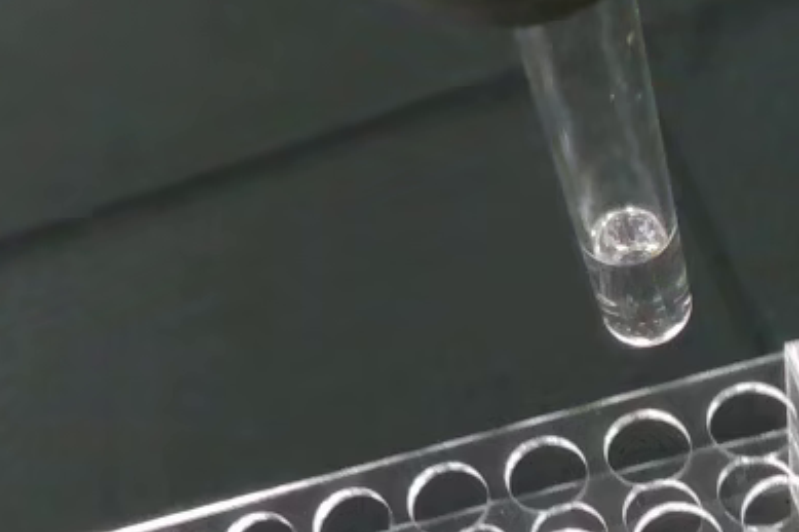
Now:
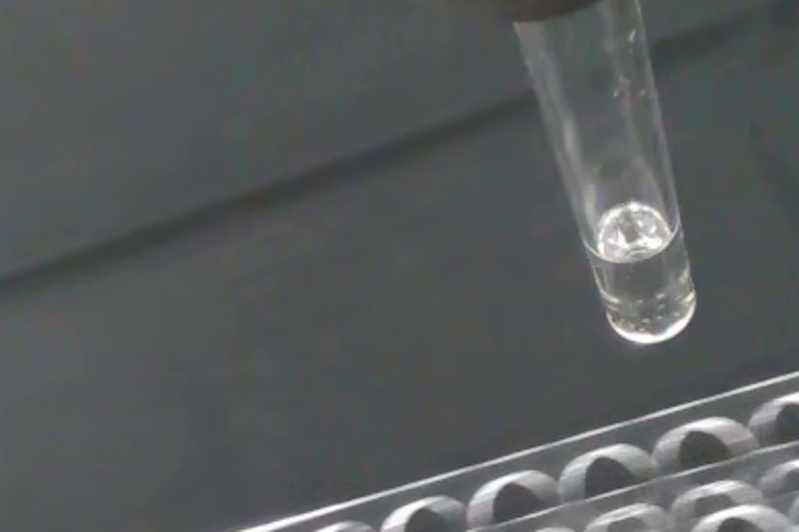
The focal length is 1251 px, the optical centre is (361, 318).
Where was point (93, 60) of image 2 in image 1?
[16, 48]
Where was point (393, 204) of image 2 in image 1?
[294, 206]
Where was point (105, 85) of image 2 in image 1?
[25, 74]
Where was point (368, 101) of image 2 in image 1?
[282, 99]
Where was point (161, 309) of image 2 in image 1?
[51, 305]
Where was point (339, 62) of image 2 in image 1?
[258, 58]
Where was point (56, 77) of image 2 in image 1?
out of view
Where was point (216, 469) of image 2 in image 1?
[86, 474]
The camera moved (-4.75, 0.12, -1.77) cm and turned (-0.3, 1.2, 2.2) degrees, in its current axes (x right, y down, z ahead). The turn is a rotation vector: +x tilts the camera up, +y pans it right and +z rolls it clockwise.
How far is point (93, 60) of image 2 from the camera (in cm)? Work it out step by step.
Match in image 1: (16, 48)
Lens distortion: small
Without the rotation = (16, 48) rotated by (0.3, -1.2, -2.2) degrees = (-23, 54)
Shift in x = -23 - 93 = -116 px
Pixels from centre = -23 - 361 = -384 px
Depth = (focal length * move right - pixels from centre * move ahead) / shift = (1251 * (-4.75) - (-384) * (-1.77)) / (-116) = (-5942.25 - 679.68) / (-116) = -6621.93 / (-116) = 57.1 cm
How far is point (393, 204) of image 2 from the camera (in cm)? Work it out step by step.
Match in image 1: (294, 206)
Lens distortion: small
Without the rotation = (294, 206) rotated by (0.3, -1.2, -2.2) degrees = (263, 202)
Shift in x = 263 - 393 = -130 px
Pixels from centre = 263 - 361 = -98 px
Depth = (focal length * move right - pixels from centre * move ahead) / shift = (1251 * (-4.75) - (-98) * (-1.77)) / (-130) = (-5942.25 - 173.46) / (-130) = -6115.71 / (-130) = 47.0 cm
